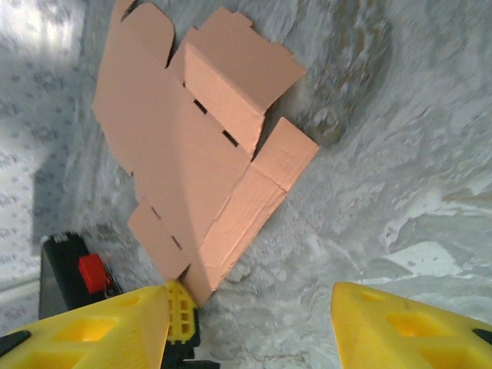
From the viewpoint of this photo, the paper box at pixel (181, 123) is 29.3 centimeters away.
The red block at pixel (91, 268) sits 52.7 centimeters from the camera.
Based on the photo, the length of the red block at pixel (91, 268) is estimated at 7.0 centimeters.
